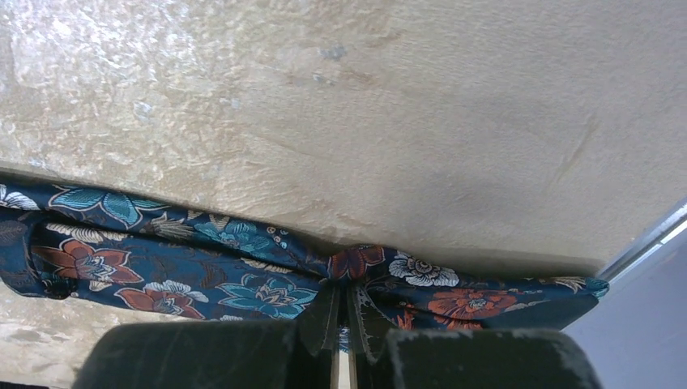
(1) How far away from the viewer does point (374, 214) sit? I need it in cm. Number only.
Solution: 13
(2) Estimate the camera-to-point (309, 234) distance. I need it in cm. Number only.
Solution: 14
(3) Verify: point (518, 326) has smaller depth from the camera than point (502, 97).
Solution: no
